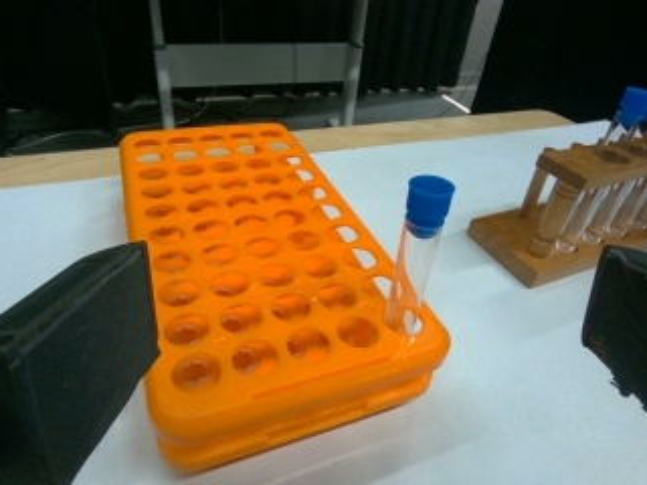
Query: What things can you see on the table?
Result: Orange rack, wooden rack, capped test tubes
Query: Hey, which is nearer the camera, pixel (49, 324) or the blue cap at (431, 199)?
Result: pixel (49, 324)
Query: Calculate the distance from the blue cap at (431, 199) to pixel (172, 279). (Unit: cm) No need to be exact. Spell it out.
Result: twelve centimetres
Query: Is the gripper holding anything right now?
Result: No, the gripper's jaws are open and not holding anything.
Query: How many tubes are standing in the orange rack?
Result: There is one tube in the orange rack.
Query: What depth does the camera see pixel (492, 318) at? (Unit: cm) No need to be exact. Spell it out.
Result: twenty-seven centimetres
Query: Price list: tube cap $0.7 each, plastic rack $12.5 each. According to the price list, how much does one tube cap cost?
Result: $0.7
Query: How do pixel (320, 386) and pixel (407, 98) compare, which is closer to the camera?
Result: pixel (320, 386)
